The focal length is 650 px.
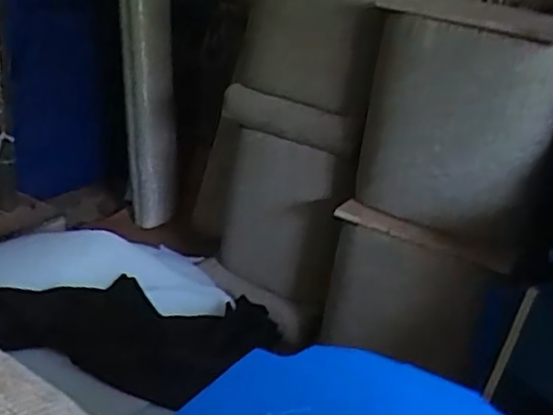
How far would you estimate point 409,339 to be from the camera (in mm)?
1739

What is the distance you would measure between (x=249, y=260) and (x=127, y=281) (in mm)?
378

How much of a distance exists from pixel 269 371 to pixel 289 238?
89.9cm

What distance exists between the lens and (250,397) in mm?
965

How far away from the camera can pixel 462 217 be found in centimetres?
152.7

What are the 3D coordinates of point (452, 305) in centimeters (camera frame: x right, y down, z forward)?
(44.4, 24.7, 164.2)

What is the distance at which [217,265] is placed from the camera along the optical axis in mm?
2083

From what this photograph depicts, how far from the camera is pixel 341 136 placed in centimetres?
183.5

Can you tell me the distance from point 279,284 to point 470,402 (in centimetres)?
104.3

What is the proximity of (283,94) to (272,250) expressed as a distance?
0.464m

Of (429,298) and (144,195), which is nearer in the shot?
(429,298)

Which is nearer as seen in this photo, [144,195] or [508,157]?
[508,157]

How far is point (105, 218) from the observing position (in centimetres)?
252.1

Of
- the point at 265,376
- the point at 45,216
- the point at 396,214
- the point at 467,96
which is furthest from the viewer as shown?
the point at 45,216

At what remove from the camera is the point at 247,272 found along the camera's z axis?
6.694 ft

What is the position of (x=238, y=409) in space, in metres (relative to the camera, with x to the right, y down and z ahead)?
(-0.055, 0.294, 0.956)

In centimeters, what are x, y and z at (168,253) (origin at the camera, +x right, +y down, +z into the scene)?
(-34.0, 14.5, 207.6)

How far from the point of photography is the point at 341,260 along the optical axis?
1794 mm

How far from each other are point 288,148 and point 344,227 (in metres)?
0.312

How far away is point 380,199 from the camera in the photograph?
1.588 metres

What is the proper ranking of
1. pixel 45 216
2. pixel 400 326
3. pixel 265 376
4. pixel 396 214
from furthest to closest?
pixel 45 216 > pixel 400 326 > pixel 396 214 > pixel 265 376

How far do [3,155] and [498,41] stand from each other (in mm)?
1614

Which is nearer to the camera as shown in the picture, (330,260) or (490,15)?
(490,15)
